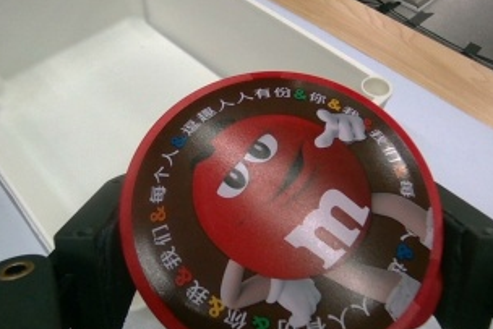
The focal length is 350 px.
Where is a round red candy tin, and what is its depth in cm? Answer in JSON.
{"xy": [278, 214], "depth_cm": 7.6}
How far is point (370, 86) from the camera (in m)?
0.213
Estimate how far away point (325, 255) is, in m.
0.072
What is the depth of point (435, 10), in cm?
153.5
